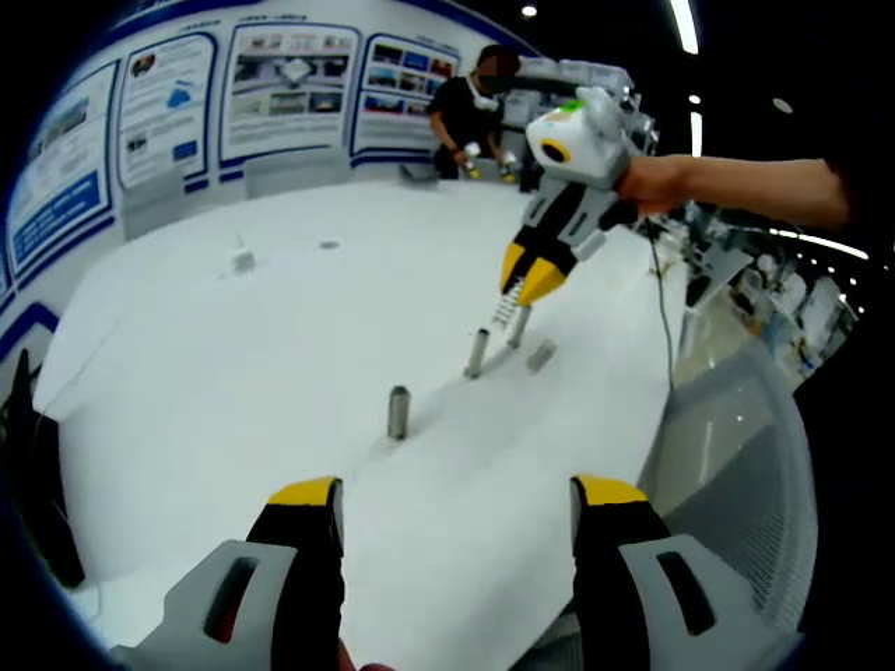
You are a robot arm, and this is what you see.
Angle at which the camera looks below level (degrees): 38
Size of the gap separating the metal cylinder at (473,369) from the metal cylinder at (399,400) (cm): 9.4
